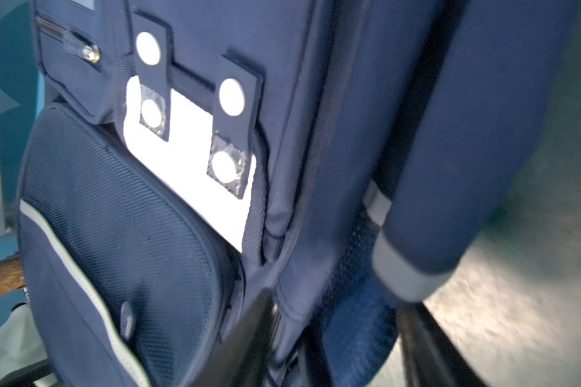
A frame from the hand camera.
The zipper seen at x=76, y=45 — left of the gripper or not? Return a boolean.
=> true
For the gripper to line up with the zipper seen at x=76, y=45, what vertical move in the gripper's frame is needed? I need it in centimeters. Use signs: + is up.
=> 8.0
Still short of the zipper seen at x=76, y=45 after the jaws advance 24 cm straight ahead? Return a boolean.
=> false
